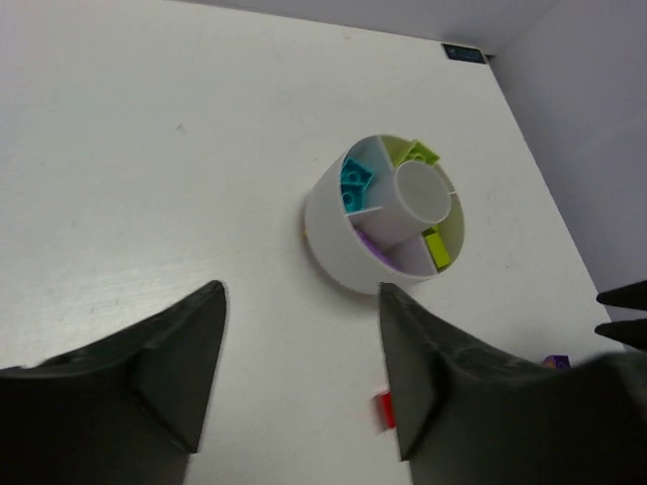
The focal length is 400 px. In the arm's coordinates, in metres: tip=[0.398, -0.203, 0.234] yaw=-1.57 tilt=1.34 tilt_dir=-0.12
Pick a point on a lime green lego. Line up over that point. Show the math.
Lime green lego: at (414, 151)
Where the gripper would land: (185, 364)
Gap right in the image ≈ 0.178 m
Gap up in the image ≈ 0.209 m
Image right, in the arm's axes = (cos(yaw), sin(yaw)) = (cos(-1.57), sin(-1.57)) = (0.001, -1.000)
Image up, in the arm's axes = (-sin(yaw), cos(yaw)) = (1.000, 0.001)
Move = gap right × image right + gap up × image up = 0.178 × (0.001, -1.000) + 0.209 × (1.000, 0.001) = (0.209, -0.178) m
Target = tip + move = (0.398, -0.203) + (0.209, -0.178) = (0.607, -0.381) m
Length of the move = √(0.209² + (-0.178)²) = 0.275 m
Lined up already (within 0.02 m)? 0.275 ≥ 0.02, so no
